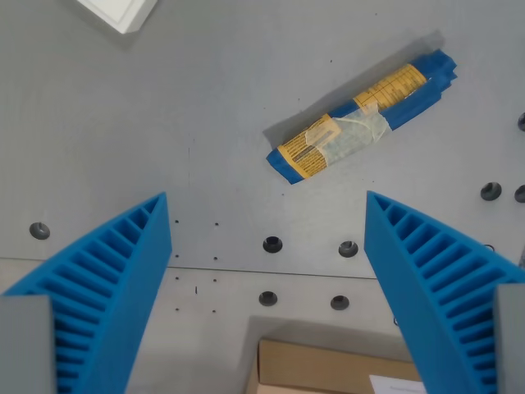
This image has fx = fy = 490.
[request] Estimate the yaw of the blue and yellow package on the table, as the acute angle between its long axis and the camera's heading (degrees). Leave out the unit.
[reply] 57
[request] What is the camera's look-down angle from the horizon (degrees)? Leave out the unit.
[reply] 65
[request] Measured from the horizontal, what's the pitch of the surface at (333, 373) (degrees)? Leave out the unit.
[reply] 90
